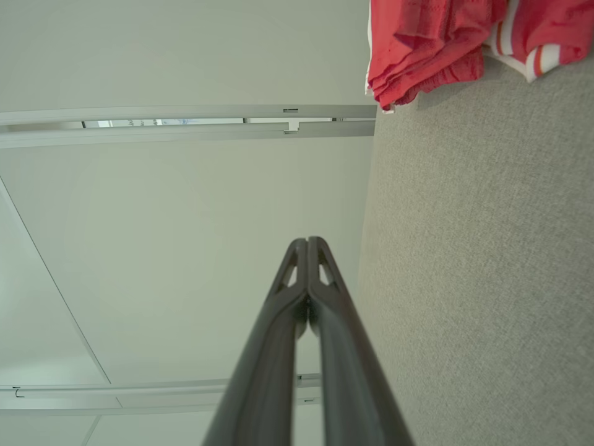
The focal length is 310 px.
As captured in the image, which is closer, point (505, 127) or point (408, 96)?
point (505, 127)

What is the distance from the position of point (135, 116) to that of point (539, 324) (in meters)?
0.83

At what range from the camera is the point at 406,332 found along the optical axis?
33.4cm

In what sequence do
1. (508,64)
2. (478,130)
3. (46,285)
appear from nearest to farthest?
(508,64)
(478,130)
(46,285)

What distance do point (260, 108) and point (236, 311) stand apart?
68.0 cm

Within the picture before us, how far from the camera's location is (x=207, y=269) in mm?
971

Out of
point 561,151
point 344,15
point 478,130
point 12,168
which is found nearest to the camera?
point 561,151

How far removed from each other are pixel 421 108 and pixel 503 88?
10.4 centimetres

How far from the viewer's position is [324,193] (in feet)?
2.79

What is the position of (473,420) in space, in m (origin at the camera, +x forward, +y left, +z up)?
(0.228, -0.134, -0.150)

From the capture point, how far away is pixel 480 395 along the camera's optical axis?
21.8 centimetres

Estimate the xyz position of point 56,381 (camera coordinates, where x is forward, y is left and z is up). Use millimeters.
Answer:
(1241, 1007, -666)

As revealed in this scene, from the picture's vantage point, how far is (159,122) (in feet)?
2.45

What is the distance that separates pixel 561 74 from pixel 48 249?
3.874 feet

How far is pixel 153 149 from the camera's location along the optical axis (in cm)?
77.8

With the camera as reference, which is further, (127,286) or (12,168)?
(127,286)

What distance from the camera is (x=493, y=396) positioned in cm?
20.4

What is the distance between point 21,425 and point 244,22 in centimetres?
178.4

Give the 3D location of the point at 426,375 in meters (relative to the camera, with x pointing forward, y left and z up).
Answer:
(0.293, -0.125, -0.147)

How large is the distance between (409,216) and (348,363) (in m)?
0.27

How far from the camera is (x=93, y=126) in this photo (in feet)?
2.42

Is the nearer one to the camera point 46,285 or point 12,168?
point 12,168

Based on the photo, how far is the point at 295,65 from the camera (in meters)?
0.69
